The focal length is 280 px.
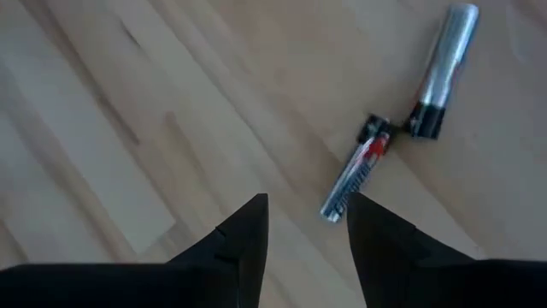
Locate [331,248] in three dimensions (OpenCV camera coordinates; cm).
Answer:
(2.7, 4.5, 13.6)

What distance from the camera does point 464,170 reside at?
11.4cm

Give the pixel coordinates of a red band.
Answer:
(376,149)

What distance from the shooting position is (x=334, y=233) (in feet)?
0.442

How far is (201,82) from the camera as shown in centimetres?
14.7

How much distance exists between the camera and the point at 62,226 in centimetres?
19.5

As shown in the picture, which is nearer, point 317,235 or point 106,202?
point 317,235

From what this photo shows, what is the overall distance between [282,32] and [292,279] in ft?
0.405

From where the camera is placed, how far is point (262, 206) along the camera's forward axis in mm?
91

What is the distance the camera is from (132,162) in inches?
6.63

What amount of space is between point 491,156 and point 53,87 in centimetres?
24.8

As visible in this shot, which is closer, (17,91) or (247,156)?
(247,156)

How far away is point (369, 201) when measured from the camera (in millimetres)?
93

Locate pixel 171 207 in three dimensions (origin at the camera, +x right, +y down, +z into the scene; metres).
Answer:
(-0.061, 0.030, 0.163)

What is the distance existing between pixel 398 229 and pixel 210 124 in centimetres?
10.8

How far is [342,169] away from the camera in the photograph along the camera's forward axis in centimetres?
12.8

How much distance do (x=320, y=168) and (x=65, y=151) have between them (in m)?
0.171
